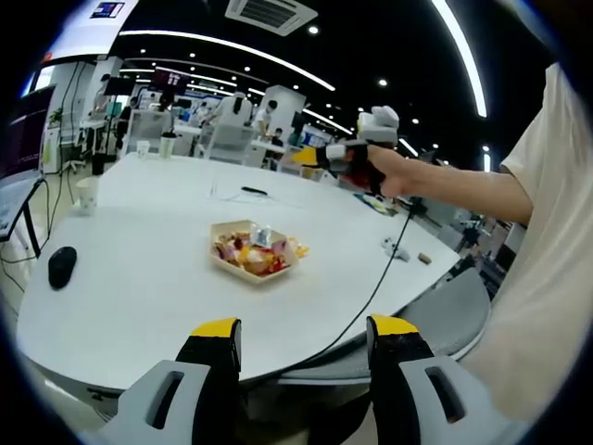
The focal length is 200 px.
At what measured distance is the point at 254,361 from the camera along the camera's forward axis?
0.733ft

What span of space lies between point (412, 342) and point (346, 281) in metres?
0.430

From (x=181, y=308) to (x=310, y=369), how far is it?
218 millimetres

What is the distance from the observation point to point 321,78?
3.503m

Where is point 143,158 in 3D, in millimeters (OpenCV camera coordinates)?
(-814, -358, 729)

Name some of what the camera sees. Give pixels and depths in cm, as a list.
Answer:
- tabletop (148, 286): 24.6 cm

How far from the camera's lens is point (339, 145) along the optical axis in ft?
0.960

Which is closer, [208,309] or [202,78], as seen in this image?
[208,309]

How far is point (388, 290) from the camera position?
1.660 ft

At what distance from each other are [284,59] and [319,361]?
14.844 feet

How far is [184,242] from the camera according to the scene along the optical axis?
0.385 metres

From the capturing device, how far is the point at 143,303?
215 mm

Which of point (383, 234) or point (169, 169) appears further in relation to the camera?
point (383, 234)

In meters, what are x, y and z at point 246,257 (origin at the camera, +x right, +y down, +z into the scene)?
(-0.111, 0.062, 0.396)

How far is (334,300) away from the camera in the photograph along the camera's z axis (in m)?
0.401

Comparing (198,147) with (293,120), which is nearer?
(198,147)

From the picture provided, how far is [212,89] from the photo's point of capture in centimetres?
475.0

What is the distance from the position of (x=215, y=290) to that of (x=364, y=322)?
0.995 feet
